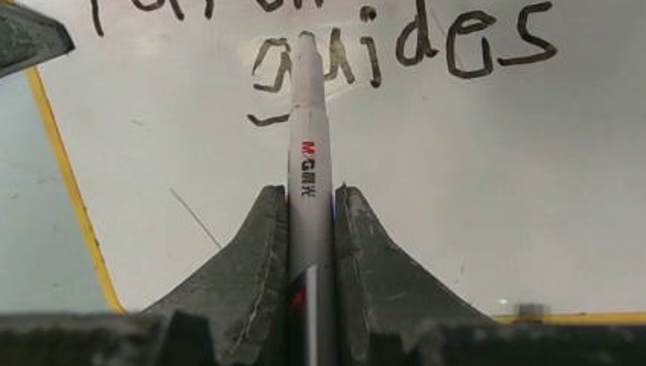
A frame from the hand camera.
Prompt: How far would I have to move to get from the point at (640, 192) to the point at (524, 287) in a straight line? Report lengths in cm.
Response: 6.4 cm

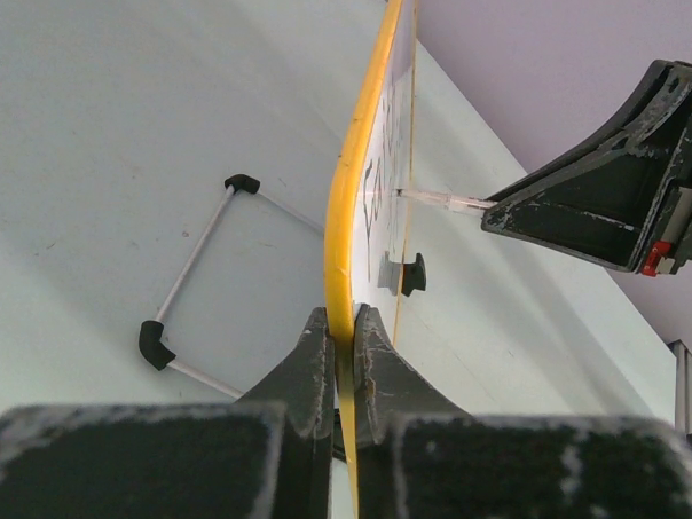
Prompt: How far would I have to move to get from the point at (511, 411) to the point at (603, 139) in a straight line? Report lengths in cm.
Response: 24.6 cm

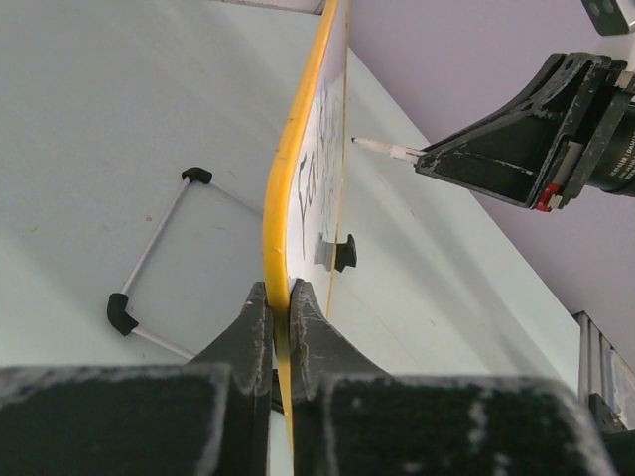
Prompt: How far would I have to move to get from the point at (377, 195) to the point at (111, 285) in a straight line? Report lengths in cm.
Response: 36.1 cm

